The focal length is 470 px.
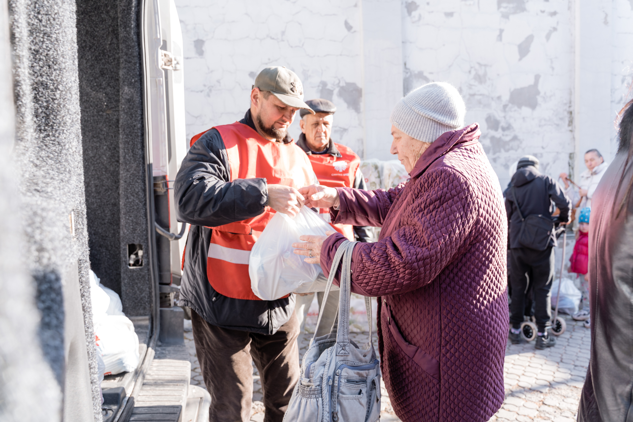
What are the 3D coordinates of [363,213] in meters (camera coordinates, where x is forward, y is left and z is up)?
(2.21, -0.22, -0.01)

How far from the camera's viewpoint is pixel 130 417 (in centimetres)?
193

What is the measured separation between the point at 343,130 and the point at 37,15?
543cm

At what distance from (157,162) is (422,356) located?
5.61 feet

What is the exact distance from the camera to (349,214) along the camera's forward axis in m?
2.21

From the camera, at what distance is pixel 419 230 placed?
4.79 ft

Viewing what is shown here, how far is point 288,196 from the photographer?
1.94m

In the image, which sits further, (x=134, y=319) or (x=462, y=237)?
(x=134, y=319)

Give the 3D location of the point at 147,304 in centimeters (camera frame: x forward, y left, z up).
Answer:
(269, 98, -54)

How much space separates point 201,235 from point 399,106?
43.1 inches

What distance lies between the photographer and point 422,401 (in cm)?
157

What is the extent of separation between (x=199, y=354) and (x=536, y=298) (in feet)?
13.0

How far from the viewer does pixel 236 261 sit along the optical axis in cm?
208

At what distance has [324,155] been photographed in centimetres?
369

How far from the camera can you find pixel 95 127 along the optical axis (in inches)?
105

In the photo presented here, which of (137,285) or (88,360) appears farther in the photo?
(137,285)

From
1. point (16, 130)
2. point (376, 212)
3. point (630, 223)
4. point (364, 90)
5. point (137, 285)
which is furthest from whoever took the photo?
point (364, 90)

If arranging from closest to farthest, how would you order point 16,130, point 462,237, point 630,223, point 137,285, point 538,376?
1. point 16,130
2. point 630,223
3. point 462,237
4. point 137,285
5. point 538,376

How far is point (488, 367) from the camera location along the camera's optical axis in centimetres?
157

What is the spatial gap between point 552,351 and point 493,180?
3.93 metres

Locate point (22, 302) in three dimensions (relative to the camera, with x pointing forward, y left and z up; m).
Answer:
(0.56, 0.36, -0.11)

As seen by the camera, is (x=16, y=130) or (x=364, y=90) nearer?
(x=16, y=130)

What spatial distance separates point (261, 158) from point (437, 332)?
114cm
